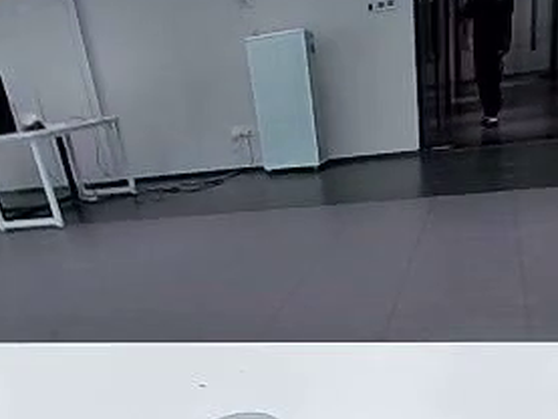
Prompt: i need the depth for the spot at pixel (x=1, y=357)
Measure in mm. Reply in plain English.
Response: The depth is 533 mm.

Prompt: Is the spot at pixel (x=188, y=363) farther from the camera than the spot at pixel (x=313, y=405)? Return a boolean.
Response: true

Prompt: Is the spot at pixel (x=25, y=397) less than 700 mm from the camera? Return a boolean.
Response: true

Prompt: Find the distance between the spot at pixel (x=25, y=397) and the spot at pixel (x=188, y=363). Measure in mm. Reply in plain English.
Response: Roughly 124 mm in a straight line.

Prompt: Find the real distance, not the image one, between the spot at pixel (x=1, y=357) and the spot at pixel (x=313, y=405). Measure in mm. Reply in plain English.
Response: Looks like 316 mm.

